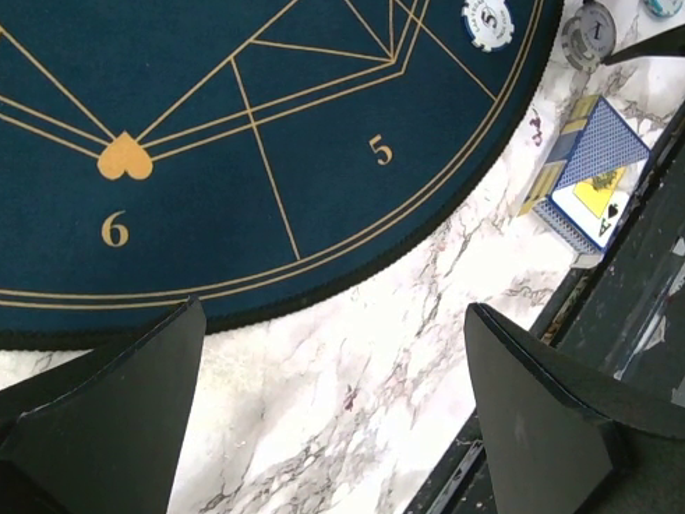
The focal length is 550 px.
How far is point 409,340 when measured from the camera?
329 mm

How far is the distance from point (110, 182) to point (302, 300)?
0.112 m

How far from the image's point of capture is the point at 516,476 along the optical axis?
10.3 centimetres

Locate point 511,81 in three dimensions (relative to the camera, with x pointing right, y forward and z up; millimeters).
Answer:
(111, 354, 115)

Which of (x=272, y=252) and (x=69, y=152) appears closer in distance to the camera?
(x=69, y=152)

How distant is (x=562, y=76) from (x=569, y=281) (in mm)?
146

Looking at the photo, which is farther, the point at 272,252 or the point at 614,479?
the point at 272,252

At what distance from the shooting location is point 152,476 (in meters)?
0.114

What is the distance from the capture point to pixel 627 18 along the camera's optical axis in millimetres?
406

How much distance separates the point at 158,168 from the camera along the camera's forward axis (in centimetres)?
26.4

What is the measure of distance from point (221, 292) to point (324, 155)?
92mm

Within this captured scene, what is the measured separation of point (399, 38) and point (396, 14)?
14mm

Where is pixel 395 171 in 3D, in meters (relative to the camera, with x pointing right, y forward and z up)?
(0.031, 0.318, 0.050)

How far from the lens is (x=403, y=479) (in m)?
0.330

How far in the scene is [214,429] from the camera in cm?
28.1

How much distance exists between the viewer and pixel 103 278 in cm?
25.5

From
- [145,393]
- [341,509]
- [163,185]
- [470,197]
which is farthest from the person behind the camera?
[470,197]

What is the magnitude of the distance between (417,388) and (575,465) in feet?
0.858

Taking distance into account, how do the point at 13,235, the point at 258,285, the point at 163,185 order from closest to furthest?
the point at 13,235 < the point at 163,185 < the point at 258,285

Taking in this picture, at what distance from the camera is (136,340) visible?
114 mm

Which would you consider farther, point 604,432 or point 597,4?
point 597,4

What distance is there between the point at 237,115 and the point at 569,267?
0.828 feet

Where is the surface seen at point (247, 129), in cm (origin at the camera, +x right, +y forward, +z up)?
(-4.9, 28.2, 6.6)
